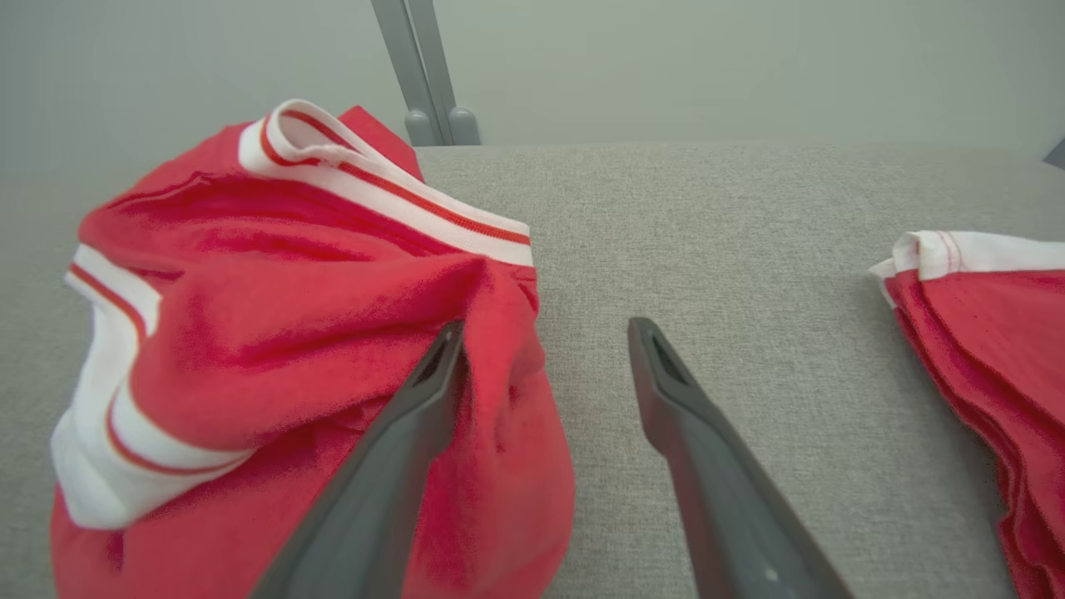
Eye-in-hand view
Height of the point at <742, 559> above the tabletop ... 9.5 cm
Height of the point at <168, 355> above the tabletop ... 8.4 cm
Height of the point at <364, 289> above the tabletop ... 8.3 cm
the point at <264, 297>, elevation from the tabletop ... 8.5 cm
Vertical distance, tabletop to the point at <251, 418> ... 7.3 cm
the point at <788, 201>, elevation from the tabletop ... 0.0 cm
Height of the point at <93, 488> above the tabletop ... 6.1 cm
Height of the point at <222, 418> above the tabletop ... 7.5 cm
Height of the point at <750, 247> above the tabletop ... 0.0 cm
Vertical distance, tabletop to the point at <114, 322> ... 7.5 cm
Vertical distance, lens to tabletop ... 16.3 cm
